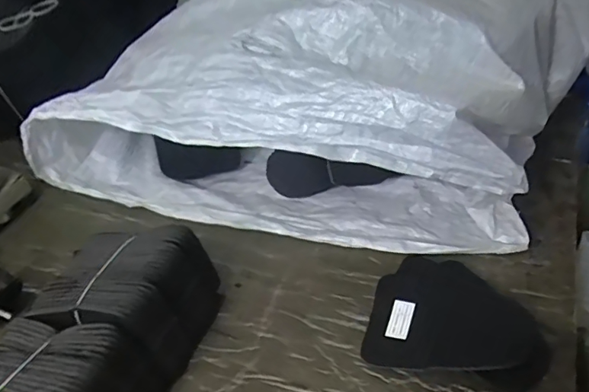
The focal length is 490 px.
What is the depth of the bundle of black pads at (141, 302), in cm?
50.1
